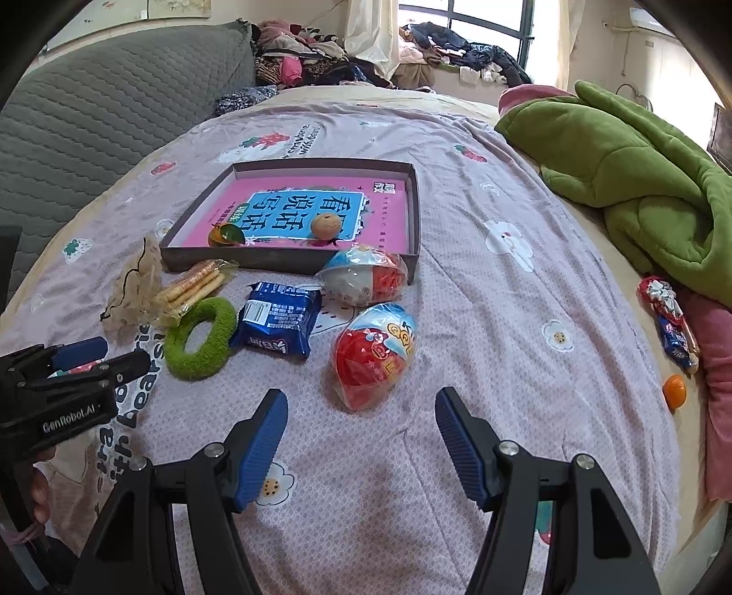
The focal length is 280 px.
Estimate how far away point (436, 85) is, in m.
1.836
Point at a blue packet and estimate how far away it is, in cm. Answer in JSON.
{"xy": [278, 316], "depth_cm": 20.5}
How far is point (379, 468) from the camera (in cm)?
16.0
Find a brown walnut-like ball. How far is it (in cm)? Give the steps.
Location: (326, 226)
Endpoints: (310, 227), (341, 227)
Size in the image = 341 - 310 = 31 px
Actual size ~ 3.3 cm
Distance from the camera = focal length * actual size / size in the image = 280 * 3.3 / 31 = 29.8 cm
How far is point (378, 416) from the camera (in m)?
0.183
